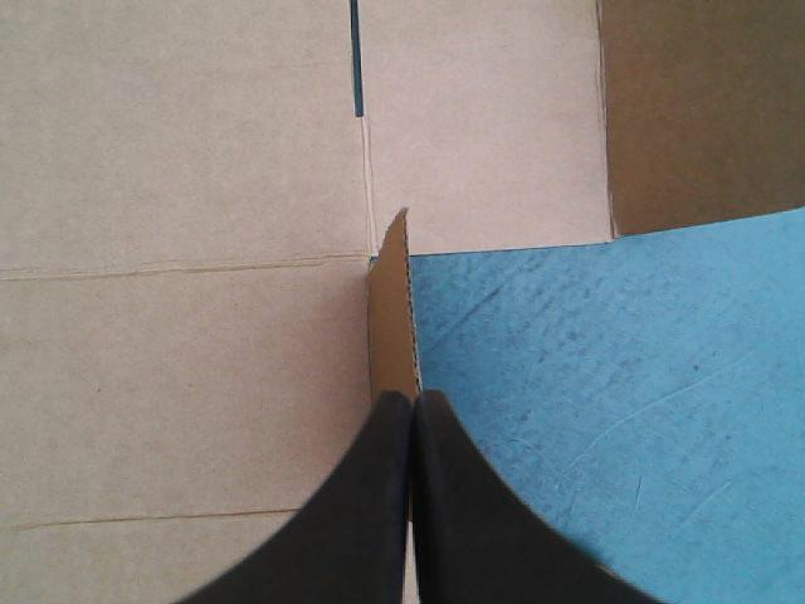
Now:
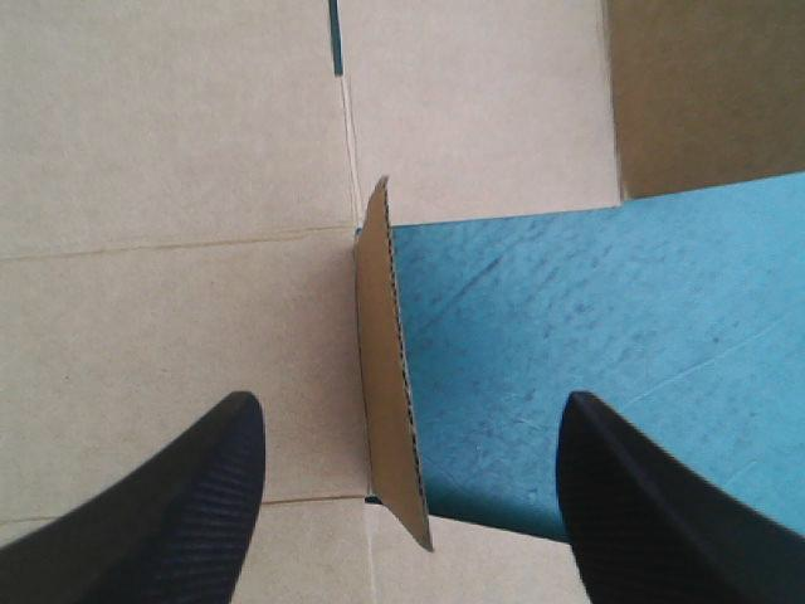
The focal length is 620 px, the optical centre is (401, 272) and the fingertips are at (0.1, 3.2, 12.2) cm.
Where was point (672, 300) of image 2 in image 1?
[657, 329]
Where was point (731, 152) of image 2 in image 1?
[710, 195]
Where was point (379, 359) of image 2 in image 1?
[392, 372]
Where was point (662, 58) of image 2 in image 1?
[652, 107]
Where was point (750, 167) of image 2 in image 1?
[727, 208]
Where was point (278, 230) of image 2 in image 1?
[299, 257]
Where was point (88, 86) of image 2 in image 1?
[130, 120]
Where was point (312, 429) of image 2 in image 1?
[324, 443]
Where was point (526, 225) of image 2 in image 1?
[525, 258]
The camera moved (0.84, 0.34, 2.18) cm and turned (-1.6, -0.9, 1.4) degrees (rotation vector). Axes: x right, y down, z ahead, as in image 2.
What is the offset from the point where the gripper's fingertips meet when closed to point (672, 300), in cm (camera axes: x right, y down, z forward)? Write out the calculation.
Match in image 1: (657, 329)
Lens distortion: small
Corrected for the turn = (657, 329) rotated by (1.6, 0.9, -1.4) degrees = (669, 305)
Parallax in y = 305 - 300 = 5 px, too small to triangulate
Depth by eye ≈ 23.9 cm
Right of the camera = (x - centre x) · depth / focal length = (672 - 401) · 23.9 / 620 = 10.4 cm
Down from the camera = (y - centre y) · depth / focal length = (300 - 272) · 23.9 / 620 = 1.1 cm
Offset = (right, down, depth) - fingertips = (10.4, 1.1, 23.9) - (0.1, 3.2, 12.2) = (10.3, -2.1, 11.7) cm
Is that point where the fingertips would close? no
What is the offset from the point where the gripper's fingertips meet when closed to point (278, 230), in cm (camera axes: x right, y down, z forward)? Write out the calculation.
Match in image 1: (299, 257)
Lens distortion: small
Corrected for the turn = (299, 257) rotated by (1.6, 0.9, -1.4) degrees = (308, 242)
Parallax in x = 308 - 278 = 30 px
Pixels from centre = 308 - 401 = -93 px
Depth = (focal length · move right - pixels from centre · move ahead) / parallax = (620 · 0.84 - (-93) · 2.18) / 30 = (520.8 - (-202.74)) / 30 = 723.54 / 30 = 24.1 cm
Right of the camera = (x - centre x) · depth / focal length = (278 - 401) · 24.1 / 620 = -4.8 cm
Down from the camera = (y - centre y) · depth / focal length = (230 - 272) · 24.1 / 620 = -1.6 cm
Offset = (right, down, depth) - fingertips = (-4.8, -1.6, 24.1) - (0.1, 3.2, 12.2) = (-4.9, -4.8, 11.9) cm
Is that point where the fingertips would close? no
